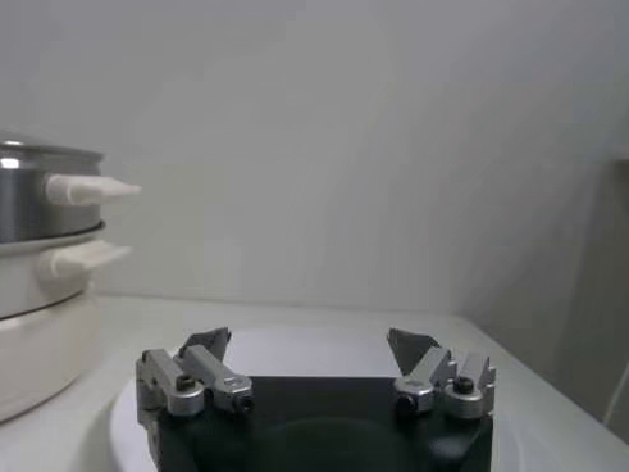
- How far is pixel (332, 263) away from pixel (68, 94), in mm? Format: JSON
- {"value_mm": 498}
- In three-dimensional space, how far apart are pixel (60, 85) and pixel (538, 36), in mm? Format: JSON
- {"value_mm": 748}
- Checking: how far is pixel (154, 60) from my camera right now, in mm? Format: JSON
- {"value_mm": 642}
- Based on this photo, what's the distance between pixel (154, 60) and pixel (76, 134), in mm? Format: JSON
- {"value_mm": 170}
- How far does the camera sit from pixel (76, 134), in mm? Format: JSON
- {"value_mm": 653}
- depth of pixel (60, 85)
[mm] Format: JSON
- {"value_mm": 639}
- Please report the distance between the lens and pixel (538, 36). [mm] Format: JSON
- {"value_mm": 680}
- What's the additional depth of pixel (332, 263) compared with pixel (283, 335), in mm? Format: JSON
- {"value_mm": 219}
